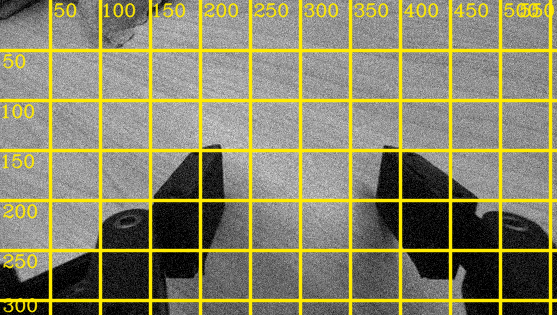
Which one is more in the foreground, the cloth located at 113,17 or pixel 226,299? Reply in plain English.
Pixel 226,299 is in front.
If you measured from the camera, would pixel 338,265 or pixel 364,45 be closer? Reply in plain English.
Pixel 338,265 sits closer.
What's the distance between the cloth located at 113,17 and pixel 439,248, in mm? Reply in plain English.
The distance is about 177 mm.
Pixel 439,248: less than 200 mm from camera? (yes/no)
yes
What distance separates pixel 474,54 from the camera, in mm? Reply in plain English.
Close to 147 mm.
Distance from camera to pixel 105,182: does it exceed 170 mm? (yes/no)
no
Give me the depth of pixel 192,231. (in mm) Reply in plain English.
67 mm.
